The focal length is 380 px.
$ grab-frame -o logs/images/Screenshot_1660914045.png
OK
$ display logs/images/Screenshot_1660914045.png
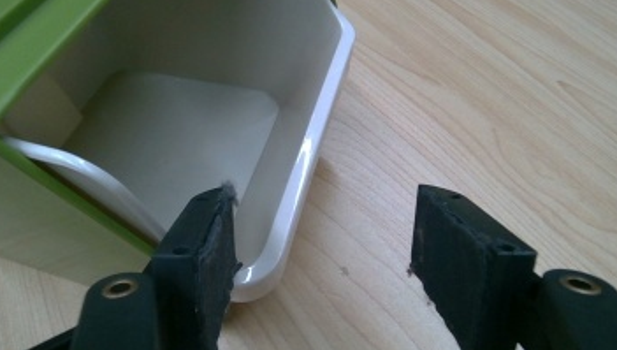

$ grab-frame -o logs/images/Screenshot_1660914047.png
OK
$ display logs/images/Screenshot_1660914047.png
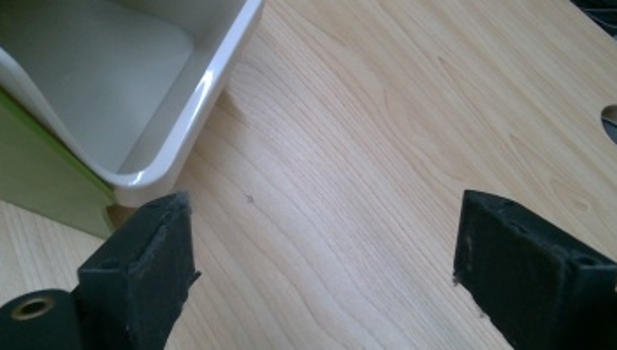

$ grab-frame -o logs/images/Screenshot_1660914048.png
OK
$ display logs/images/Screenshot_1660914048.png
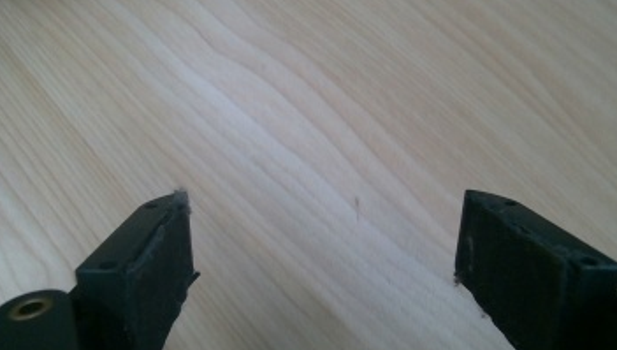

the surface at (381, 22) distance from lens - 213 millimeters.
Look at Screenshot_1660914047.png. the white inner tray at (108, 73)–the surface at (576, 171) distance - 306 millimeters.
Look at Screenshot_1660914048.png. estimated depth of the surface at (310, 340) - 139 millimeters.
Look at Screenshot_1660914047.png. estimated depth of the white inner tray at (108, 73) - 212 millimeters.
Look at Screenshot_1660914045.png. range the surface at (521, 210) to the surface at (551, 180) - 27 millimeters.
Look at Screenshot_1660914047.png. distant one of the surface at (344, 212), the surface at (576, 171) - The surface at (576, 171).
